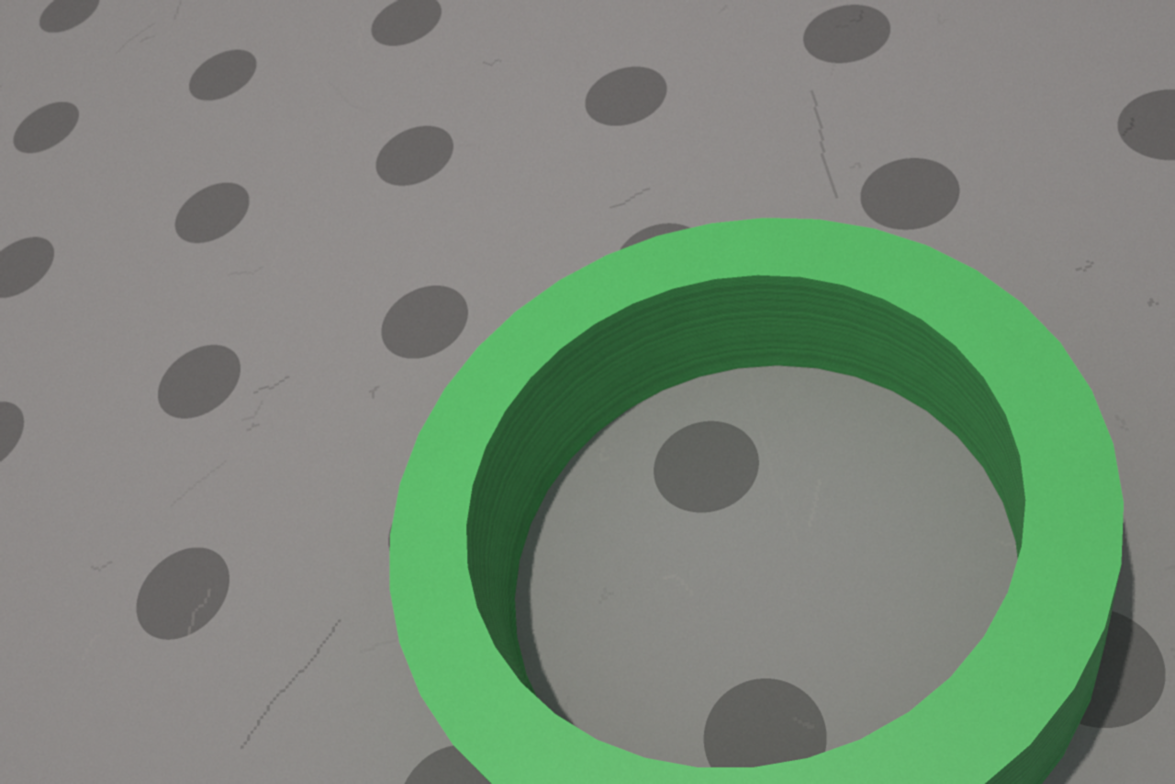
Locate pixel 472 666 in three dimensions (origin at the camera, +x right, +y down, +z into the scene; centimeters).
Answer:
(-1.5, 3.6, 16.7)

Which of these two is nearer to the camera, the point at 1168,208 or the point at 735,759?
the point at 735,759

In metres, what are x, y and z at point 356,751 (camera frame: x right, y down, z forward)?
(-0.035, 0.054, 0.191)

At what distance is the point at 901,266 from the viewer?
18.6cm

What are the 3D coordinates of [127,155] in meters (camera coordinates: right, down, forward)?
(-0.105, -0.054, 0.289)

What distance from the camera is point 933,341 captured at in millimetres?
182

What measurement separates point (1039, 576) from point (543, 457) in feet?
0.263

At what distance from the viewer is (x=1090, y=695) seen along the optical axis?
16.5 cm

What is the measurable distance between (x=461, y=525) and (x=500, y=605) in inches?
0.65

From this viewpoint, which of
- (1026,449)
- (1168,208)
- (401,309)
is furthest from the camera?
(401,309)

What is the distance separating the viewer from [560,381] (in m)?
0.198

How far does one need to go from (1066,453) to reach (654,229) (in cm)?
9.6

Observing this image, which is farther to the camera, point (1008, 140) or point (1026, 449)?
point (1008, 140)

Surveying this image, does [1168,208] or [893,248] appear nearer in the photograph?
[893,248]

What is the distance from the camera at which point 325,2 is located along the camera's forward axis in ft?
0.996

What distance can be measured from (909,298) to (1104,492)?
40 mm

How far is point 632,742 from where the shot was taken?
181mm

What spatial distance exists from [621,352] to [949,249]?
6.1 centimetres

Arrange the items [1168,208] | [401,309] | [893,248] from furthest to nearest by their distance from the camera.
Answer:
[401,309], [1168,208], [893,248]

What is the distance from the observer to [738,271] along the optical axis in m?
0.194

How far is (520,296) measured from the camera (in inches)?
9.23

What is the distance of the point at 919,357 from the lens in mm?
189

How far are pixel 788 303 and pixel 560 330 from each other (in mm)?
36
